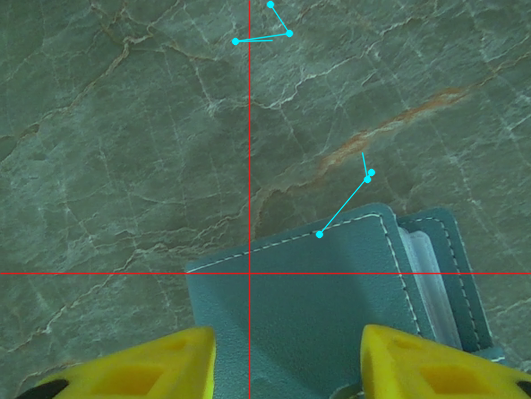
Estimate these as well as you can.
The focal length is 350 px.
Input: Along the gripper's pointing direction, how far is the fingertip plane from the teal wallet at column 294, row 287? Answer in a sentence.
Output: Looking down the gripper's axis, the fingertips are behind the teal wallet at column 294, row 287 by 0.010 metres.
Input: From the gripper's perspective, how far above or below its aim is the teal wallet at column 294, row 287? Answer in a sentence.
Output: For the arm to point straight at the teal wallet at column 294, row 287, its up/down shift in the gripper's own frame is 0.011 metres up.
